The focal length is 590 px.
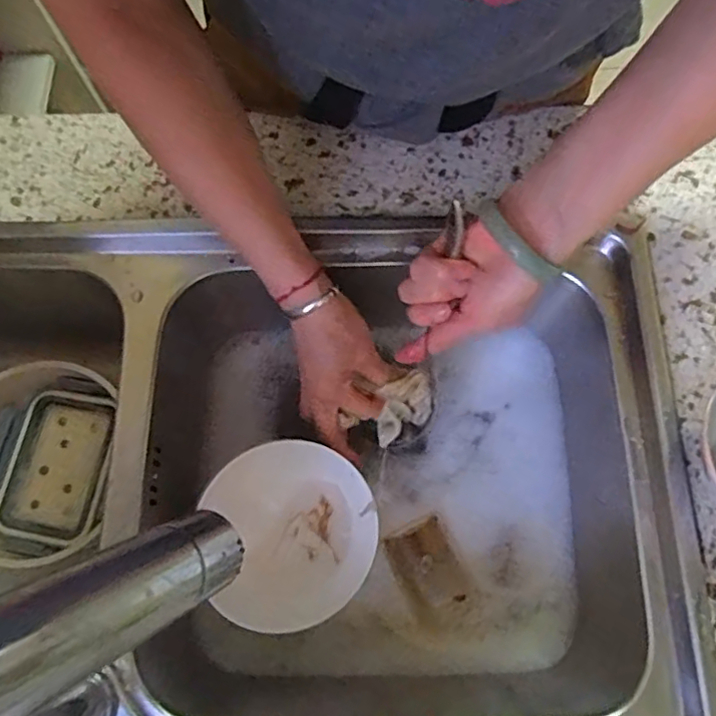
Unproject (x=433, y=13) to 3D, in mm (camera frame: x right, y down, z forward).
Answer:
(37, -166, 284)

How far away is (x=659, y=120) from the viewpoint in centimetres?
31.9

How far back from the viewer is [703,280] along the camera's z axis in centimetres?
46.0

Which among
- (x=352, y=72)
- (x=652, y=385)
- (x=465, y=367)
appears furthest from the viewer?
(x=465, y=367)

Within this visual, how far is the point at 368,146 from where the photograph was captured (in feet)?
1.634

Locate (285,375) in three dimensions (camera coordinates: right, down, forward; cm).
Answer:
(-7.4, 1.8, 59.4)

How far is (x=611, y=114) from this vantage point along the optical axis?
332 mm

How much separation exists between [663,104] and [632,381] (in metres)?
0.204

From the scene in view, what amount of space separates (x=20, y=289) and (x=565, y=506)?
62.1 cm

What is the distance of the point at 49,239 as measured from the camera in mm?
475

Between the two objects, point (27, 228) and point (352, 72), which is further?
point (27, 228)

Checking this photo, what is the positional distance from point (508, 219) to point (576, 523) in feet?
1.006

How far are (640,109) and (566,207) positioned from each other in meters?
0.062

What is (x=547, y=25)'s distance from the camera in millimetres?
277

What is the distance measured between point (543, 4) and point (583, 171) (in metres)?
0.100

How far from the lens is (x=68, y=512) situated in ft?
1.979

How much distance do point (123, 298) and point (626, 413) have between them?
0.398 metres

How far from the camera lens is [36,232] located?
477 mm

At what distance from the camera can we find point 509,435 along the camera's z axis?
56.0 centimetres

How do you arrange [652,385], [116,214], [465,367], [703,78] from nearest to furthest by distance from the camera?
[703,78] → [652,385] → [116,214] → [465,367]

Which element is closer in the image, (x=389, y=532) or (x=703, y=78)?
(x=703, y=78)

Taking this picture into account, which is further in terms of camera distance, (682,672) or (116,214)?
(116,214)

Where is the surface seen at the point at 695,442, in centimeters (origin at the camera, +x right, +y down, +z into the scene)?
(24.3, 6.1, 42.3)
